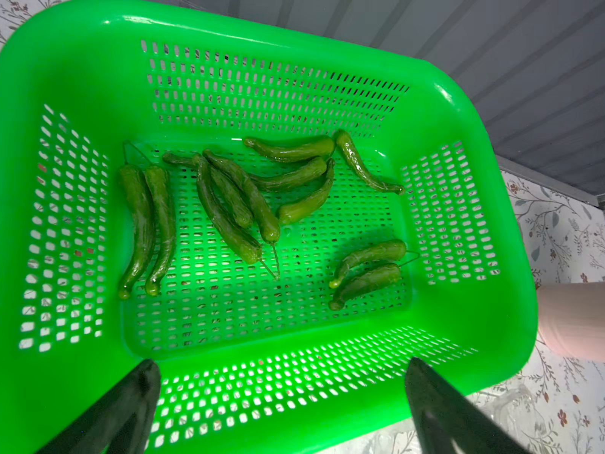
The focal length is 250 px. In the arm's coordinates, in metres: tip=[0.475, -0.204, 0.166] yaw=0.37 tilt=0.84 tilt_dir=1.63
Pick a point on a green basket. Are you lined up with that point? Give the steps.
Green basket: pixel (284, 374)
Going straight down, the gripper lands at: (227, 340)
Gap right in the image ≈ 0.035 m
Gap up in the image ≈ -0.020 m
Image right, in the arm's axes = (cos(yaw), sin(yaw)) = (cos(0.37), sin(0.37)) = (0.932, 0.362)
Image up, in the arm's axes = (-sin(yaw), cos(yaw)) = (-0.362, 0.932)
Move = gap right * image right + gap up * image up = 0.035 * (0.932, 0.362) + (-0.020) * (-0.362, 0.932) = (0.040, -0.006) m
Goal = tip + move = (0.475, -0.204) + (0.040, -0.006) = (0.515, -0.210) m
Length of the move = sqrt(0.040^2 + (-0.006)^2) = 0.040 m
Lined up (within 0.02 m)? 0.040 >= 0.02, so no
